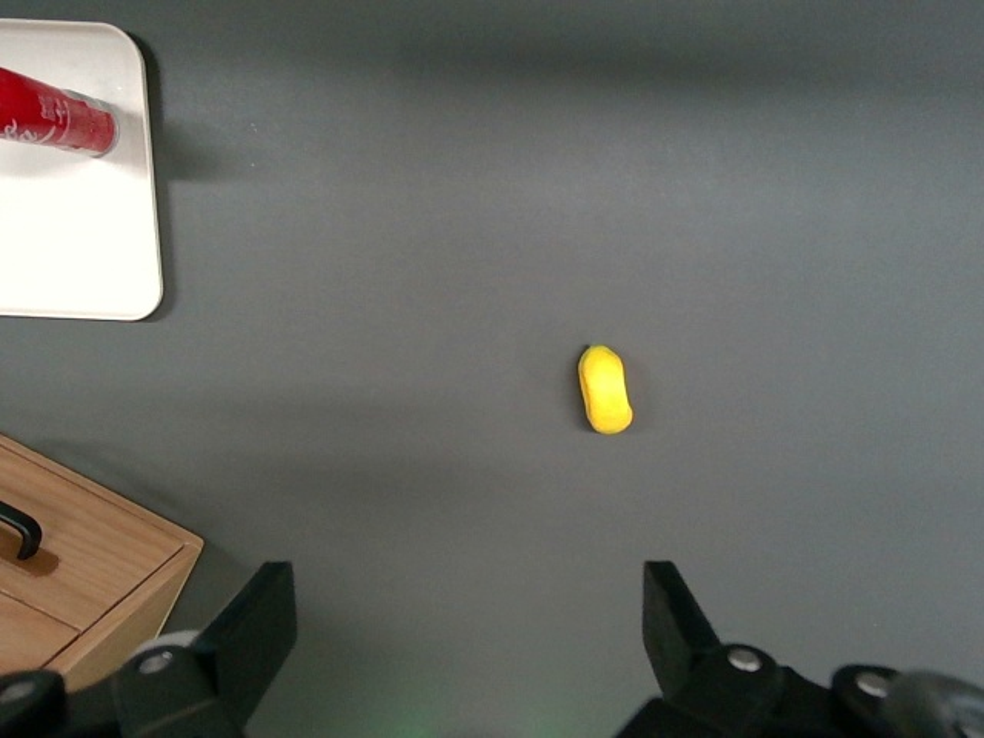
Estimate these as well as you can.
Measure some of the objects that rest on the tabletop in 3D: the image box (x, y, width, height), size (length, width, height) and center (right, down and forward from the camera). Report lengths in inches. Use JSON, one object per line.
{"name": "yellow object", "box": [578, 344, 55, 91], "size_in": [3.1, 1.6, 2.1], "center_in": [4.1, 0.7, 22.3]}

